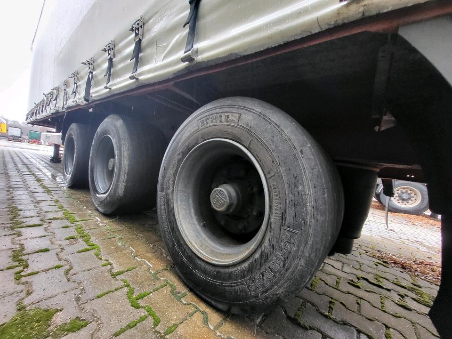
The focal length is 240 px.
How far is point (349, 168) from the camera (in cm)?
134.1
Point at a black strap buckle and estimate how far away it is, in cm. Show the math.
Location: (138, 42)
Edge pixels: (133, 78), (141, 15)
Size in the image = √((141 − 133)² + (78 − 15)²) = 64 px
Physical size ≈ 34.6 cm
Depth = focal length × physical size / size in the image = 240 × 34.6 / 64 = 129.8 cm
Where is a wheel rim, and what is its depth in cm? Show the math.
Location: (221, 201)
Edge pixels: (216, 138), (226, 265)
Size in the image = √((226 − 216)² + (265 − 138)²) = 127 px
Physical size ≈ 57.5 cm
Depth = focal length × physical size / size in the image = 240 × 57.5 / 127 = 108.7 cm
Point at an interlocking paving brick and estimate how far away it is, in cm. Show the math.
Location: (48, 285)
Edge pixels: (24, 300), (74, 282)
Size in the image = √((74 − 24)² + (300 − 282)²) = 53 px
Physical size ≈ 20.7 cm
Depth = focal length × physical size / size in the image = 240 × 20.7 / 53 = 93.7 cm
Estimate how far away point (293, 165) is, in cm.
81.4
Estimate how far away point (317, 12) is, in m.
0.69
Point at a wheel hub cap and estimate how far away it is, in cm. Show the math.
Location: (225, 198)
Edge pixels: (213, 208), (237, 189)
Size in the image = √((237 − 213)² + (208 − 189)²) = 31 px
Physical size ≈ 13.0 cm
Depth = focal length × physical size / size in the image = 240 × 13.0 / 31 = 100.6 cm
